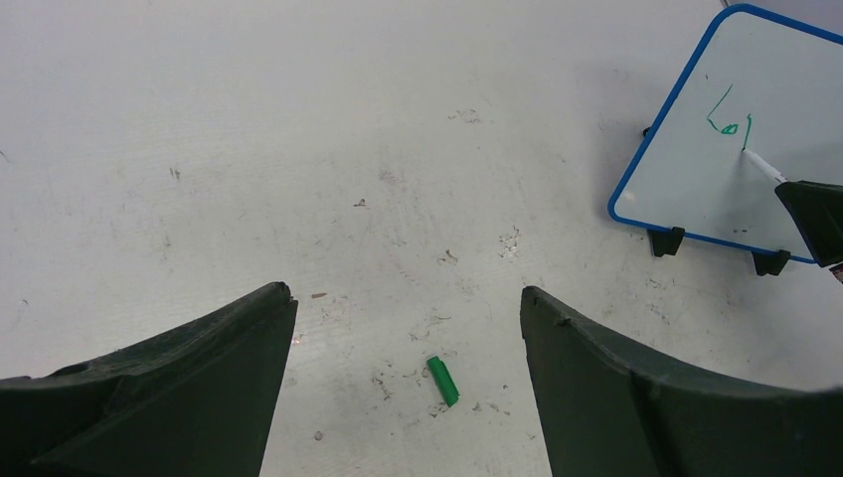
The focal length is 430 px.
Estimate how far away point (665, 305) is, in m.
0.466
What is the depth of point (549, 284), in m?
0.431
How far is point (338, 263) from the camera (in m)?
0.374
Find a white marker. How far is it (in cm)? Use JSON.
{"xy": [759, 163], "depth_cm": 41.6}
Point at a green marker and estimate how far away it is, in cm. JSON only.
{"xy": [437, 367], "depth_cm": 36.5}
